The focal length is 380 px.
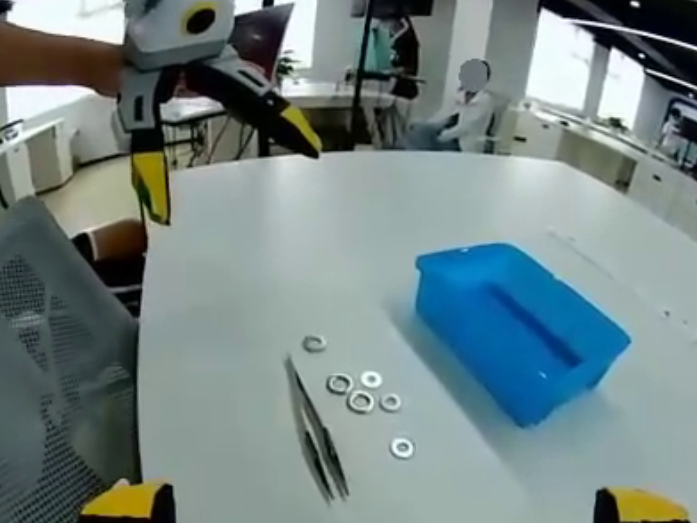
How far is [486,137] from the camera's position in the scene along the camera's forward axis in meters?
2.378

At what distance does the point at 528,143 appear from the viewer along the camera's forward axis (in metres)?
3.167

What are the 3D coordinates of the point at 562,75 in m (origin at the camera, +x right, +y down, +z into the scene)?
(2.966, -2.875, 4.371)

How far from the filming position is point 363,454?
212mm

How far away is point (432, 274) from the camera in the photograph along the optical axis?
303 millimetres

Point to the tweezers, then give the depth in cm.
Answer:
(317, 431), 22.5 cm

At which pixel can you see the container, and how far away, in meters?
[520,326], 0.327 meters

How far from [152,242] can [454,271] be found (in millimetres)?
369

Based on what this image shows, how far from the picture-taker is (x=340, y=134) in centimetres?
264.1

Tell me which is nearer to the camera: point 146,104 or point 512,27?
point 146,104

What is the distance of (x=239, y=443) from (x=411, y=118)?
8.951ft

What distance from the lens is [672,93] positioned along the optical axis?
4.344 m

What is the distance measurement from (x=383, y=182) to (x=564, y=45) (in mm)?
5558

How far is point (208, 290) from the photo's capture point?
35.7cm

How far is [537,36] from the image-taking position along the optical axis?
404.7 centimetres

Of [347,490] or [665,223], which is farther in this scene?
[665,223]

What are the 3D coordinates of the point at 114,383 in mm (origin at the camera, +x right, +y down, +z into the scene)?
(-199, 91, 259)

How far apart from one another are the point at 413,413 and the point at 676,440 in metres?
0.243

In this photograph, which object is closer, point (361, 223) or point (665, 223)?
point (361, 223)
